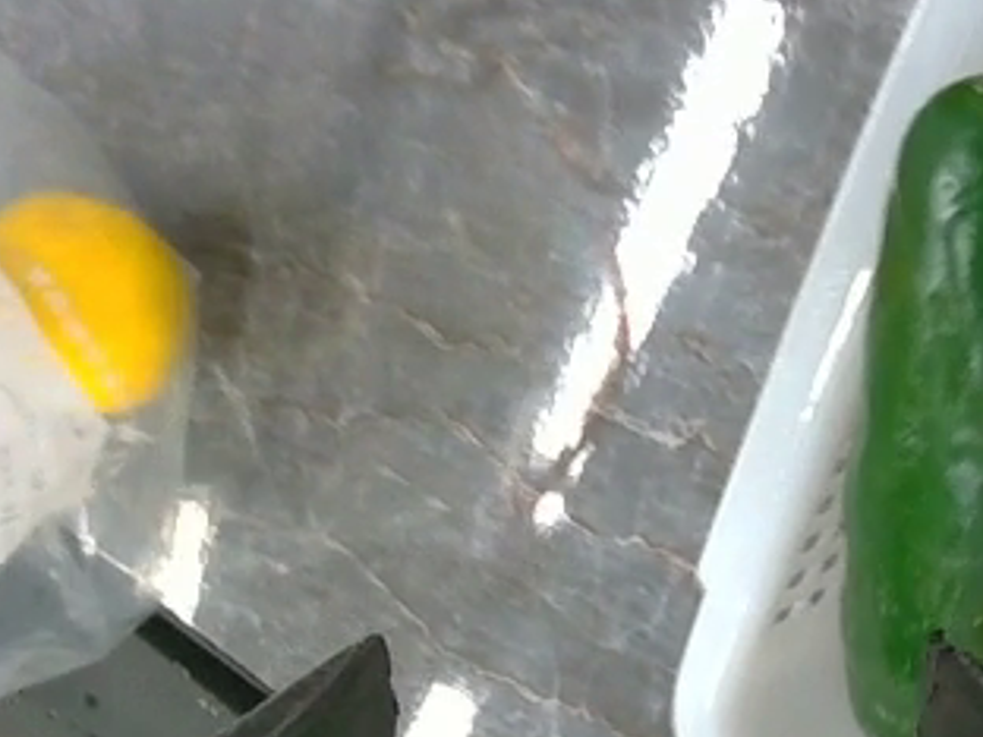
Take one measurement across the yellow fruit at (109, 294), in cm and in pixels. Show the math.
Actual size: about 7.1 cm
Edge pixels: (42, 192), (167, 380)
Size in the image = sqrt((167 - 42)^2 + (380 - 192)^2) = 226 px
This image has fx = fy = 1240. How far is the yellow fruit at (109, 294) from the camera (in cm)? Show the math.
Depth = focal length * actual size / size in the image = 1240 * 7.1 / 226 = 39.0 cm
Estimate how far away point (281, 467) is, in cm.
45.1
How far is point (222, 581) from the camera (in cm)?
47.7
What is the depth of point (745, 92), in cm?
34.7
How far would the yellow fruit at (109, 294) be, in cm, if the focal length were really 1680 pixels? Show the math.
Depth = focal length * actual size / size in the image = 1680 * 7.1 / 226 = 52.8 cm
